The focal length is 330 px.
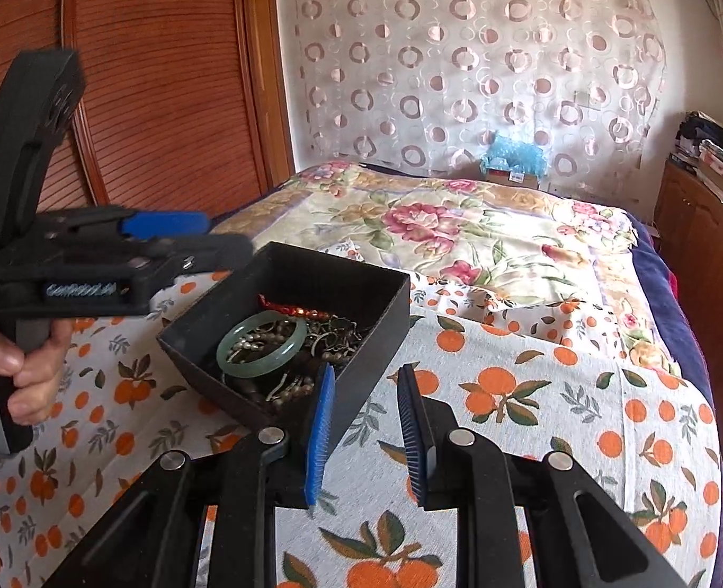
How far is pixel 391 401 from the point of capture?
206 mm

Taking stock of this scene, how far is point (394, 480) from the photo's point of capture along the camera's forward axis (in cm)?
16.3

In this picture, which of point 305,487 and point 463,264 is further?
point 463,264

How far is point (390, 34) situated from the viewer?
57.66 inches

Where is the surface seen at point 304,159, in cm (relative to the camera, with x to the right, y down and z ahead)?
(-42.0, -98.2, 222.3)

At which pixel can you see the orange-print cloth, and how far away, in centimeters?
(527,414), 18.4 centimeters

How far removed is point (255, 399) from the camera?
0.20 meters

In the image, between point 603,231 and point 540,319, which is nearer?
point 540,319

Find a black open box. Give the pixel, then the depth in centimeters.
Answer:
[368,303], 23.4 centimeters

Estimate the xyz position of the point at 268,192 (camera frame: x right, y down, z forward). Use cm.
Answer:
(-39.1, -42.8, 129.2)

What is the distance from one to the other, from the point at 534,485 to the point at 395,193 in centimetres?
122.5

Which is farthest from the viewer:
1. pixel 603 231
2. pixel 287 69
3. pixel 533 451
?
pixel 287 69

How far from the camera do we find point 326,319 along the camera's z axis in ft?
0.78

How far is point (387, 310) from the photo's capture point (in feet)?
0.63

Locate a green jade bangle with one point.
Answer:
(283,353)

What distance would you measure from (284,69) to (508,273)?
6.712 feet

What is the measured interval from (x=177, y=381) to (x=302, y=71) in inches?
87.65

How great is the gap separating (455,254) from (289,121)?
6.011 feet

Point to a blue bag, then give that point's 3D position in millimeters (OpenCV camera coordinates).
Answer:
(516, 159), at (875, -759, 1587)

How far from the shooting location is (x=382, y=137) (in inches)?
75.36

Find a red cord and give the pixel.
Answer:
(288, 309)

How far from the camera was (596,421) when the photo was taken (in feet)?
0.55
